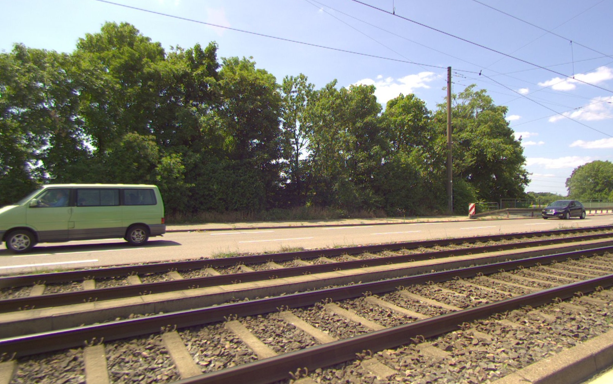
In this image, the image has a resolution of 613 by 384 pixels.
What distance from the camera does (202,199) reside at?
21315mm

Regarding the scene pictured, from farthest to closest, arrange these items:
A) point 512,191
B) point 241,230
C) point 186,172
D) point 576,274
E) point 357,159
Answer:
point 512,191, point 357,159, point 186,172, point 241,230, point 576,274

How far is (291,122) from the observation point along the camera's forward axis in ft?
94.2

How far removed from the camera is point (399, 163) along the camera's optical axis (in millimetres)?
27061

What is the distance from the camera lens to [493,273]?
662cm

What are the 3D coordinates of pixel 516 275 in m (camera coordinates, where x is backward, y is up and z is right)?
(-6.52, -1.42, 3.75)

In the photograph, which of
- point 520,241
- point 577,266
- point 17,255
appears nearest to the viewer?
point 577,266

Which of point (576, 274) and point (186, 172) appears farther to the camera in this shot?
point (186, 172)

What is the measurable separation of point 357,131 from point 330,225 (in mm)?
11396

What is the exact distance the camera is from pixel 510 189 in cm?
4199

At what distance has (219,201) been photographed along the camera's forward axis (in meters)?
21.5

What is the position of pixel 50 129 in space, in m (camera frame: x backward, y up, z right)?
(-18.03, 3.01, -12.95)

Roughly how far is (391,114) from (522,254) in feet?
84.3

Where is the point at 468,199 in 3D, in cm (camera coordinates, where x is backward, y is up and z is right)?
(-3140, -63, 1396)

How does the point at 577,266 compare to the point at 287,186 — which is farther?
the point at 287,186

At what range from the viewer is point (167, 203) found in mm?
11692

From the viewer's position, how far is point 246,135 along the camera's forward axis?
24294mm

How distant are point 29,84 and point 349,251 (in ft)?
58.1

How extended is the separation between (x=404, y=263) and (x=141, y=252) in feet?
21.5

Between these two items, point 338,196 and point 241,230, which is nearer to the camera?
point 241,230

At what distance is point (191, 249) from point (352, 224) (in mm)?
11178

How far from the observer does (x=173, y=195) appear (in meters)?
12.0

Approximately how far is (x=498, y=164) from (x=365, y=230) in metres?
30.5
